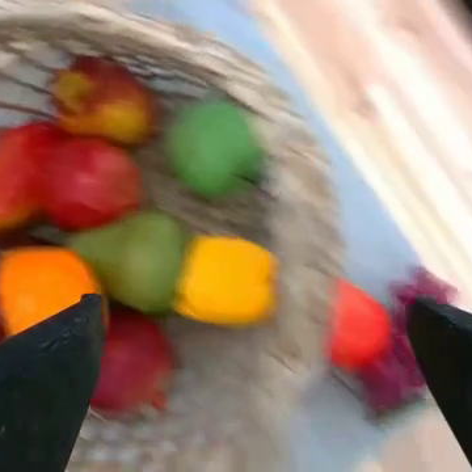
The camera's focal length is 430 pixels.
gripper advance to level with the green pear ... 18.8 centimetres
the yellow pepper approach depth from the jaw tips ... 19.1 centimetres
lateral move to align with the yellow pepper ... 0.9 centimetres to the left
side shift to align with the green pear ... 7.4 centimetres to the left
